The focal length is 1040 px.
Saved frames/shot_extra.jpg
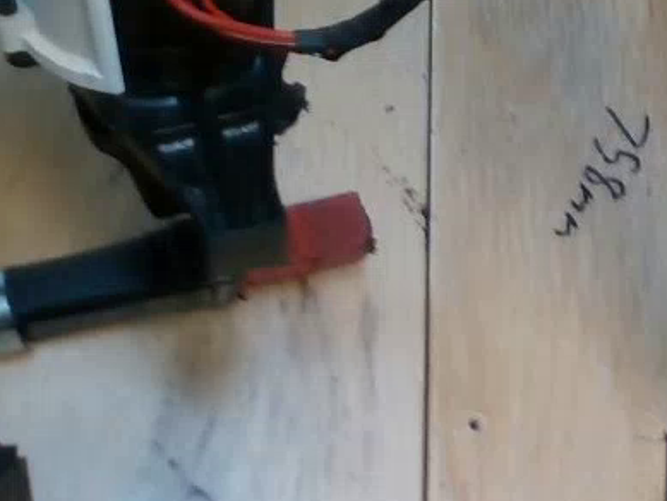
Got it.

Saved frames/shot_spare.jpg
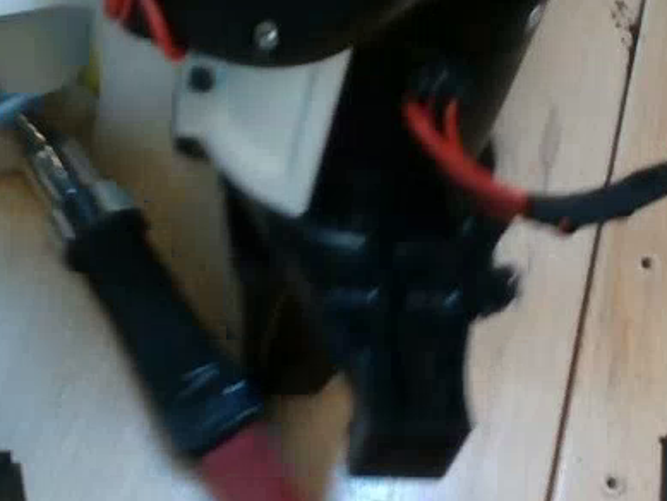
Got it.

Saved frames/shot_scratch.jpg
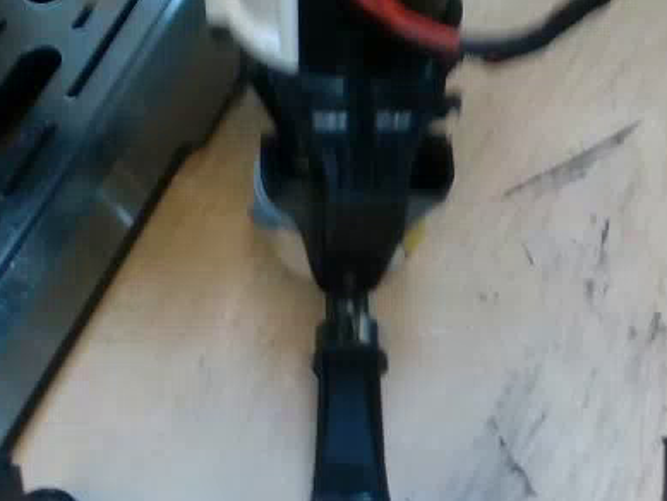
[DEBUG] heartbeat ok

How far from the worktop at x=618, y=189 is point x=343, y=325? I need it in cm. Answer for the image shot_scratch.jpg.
14.1 cm.

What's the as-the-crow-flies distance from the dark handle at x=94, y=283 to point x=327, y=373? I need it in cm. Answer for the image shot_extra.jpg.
8.0 cm.

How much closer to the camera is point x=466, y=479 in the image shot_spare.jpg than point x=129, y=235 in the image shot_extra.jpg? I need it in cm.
6.2 cm.

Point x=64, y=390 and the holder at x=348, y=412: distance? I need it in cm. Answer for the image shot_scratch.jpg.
12.0 cm.

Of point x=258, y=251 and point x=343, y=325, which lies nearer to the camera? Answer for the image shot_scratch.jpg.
Point x=343, y=325.

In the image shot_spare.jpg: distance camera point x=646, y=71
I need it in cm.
34.5 cm.

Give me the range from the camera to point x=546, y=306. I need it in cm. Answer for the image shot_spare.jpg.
31.5 cm.

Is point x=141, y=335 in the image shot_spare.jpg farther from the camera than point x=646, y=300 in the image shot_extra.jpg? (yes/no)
No.

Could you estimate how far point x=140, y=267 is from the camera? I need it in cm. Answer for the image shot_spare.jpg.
28.1 cm.

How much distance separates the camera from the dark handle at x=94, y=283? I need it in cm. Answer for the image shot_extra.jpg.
32.6 cm.

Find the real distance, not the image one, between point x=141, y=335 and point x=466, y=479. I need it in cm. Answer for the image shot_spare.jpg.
10.1 cm.

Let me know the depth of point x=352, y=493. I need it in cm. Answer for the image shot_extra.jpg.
32.3 cm.

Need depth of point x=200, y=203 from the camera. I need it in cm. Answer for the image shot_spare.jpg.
31.4 cm.

